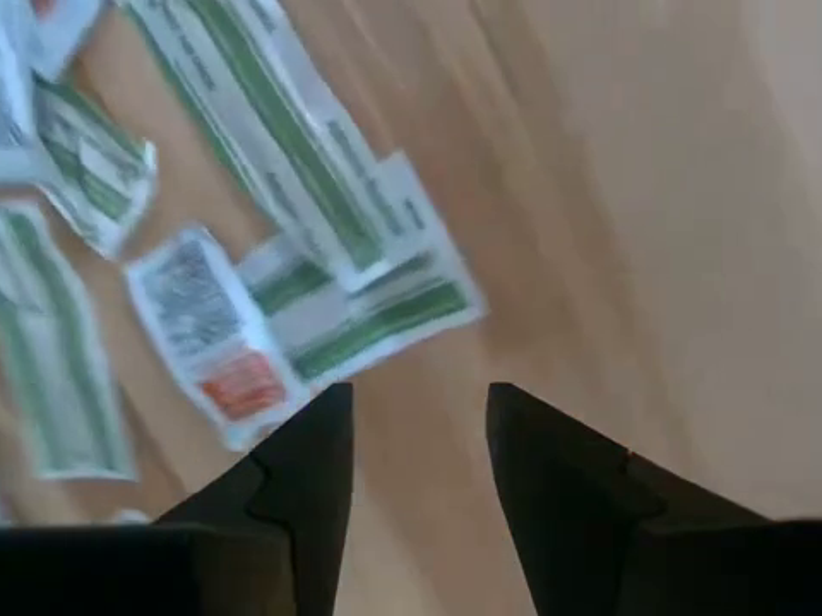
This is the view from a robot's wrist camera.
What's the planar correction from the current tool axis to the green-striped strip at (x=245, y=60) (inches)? Go 1.6 in to the left and 2.5 in up.
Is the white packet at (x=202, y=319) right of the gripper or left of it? Looks like left.
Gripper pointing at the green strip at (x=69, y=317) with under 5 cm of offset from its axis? No.
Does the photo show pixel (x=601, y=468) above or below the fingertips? Pixel (x=601, y=468) appears below the fingertips in the photo.
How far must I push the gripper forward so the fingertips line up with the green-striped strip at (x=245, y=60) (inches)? Around 1.7 in to go.
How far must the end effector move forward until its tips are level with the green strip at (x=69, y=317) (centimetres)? About 5.2 cm.
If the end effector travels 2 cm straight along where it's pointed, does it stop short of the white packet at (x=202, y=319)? Yes.
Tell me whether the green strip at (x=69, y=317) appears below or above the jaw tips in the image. In the image, the green strip at (x=69, y=317) is above the jaw tips.
